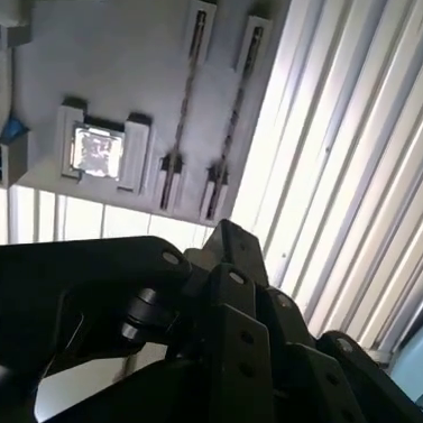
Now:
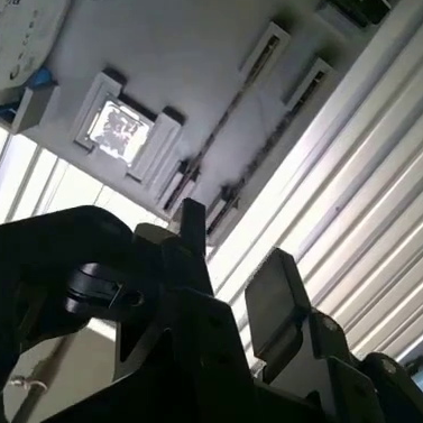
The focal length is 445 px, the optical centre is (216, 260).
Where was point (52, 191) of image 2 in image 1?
[62, 223]
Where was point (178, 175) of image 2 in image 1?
[162, 172]
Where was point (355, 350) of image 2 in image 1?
[394, 279]
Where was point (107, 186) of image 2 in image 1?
[107, 205]
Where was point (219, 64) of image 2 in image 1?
[162, 56]
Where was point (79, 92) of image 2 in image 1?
[50, 130]
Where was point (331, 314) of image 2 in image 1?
[358, 252]
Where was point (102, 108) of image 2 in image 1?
[74, 136]
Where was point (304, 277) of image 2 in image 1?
[318, 226]
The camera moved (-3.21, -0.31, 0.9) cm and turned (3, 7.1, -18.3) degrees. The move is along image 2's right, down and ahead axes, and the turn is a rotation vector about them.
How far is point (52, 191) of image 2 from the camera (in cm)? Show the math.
Same point in image 1: (62, 223)
Lens distortion: small
With the camera's turn undone = (62, 223) rotated by (-3, -7.1, 18.3) degrees = (16, 187)
Parallax in x = 16 - 52 = -36 px
Pixels from centre = 16 - 216 = -200 px
Depth = (focal length * move right - pixels from centre * move ahead) / parallax = (445 * (-3.21) - (-200) * 0.9) / (-36) = (-1428.45 - (-180)) / (-36) = -1248.45 / (-36) = 34.7 cm
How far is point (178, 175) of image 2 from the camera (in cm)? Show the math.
Same point in image 1: (162, 172)
Lens distortion: small
With the camera's turn undone = (162, 172) rotated by (-3, -7.1, 18.3) degrees = (134, 173)
Parallax in x = 134 - 178 = -44 px
Pixels from centre = 134 - 216 = -82 px
Depth = (focal length * move right - pixels from centre * move ahead) / parallax = (445 * (-3.21) - (-82) * 0.9) / (-44) = (-1428.45 - (-73.8)) / (-44) = -1354.65 / (-44) = 30.8 cm
